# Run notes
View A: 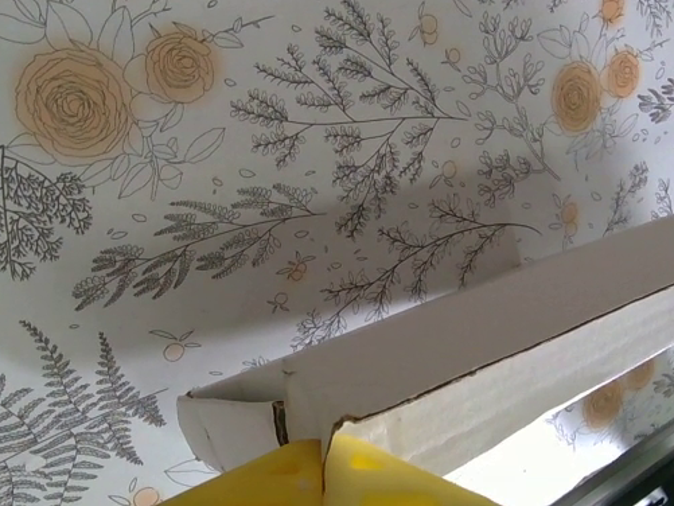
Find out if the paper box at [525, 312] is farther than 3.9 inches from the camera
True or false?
true
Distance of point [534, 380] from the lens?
~5.0 inches
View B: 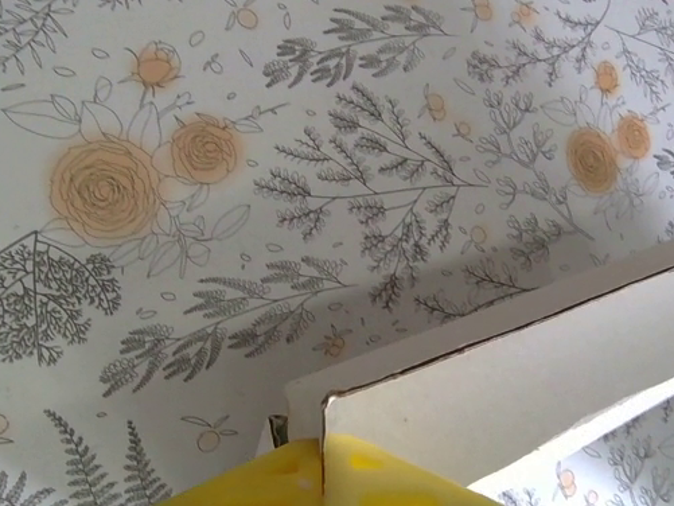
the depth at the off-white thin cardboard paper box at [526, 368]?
~4.4 inches
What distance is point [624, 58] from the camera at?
~13.1 inches
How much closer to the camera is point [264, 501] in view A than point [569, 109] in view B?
9.3 inches
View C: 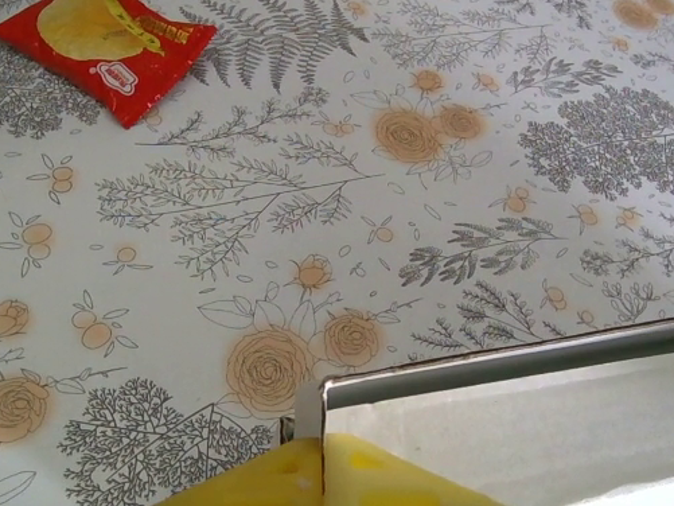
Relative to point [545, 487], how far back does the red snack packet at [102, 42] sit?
~7.6 inches
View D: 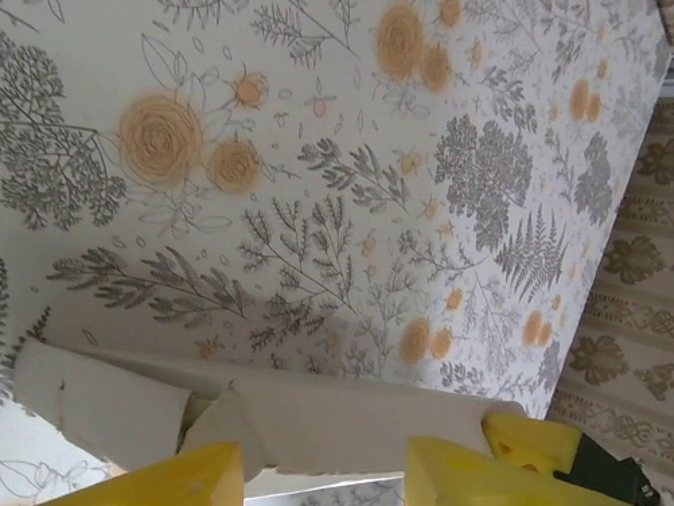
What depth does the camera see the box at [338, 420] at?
~5.9 inches
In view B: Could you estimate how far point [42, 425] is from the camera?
~6.9 inches
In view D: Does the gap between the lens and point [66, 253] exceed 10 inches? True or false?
false
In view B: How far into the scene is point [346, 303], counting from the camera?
~9.1 inches
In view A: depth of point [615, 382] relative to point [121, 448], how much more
~5.9 inches
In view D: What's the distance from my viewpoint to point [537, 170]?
~19.8 inches
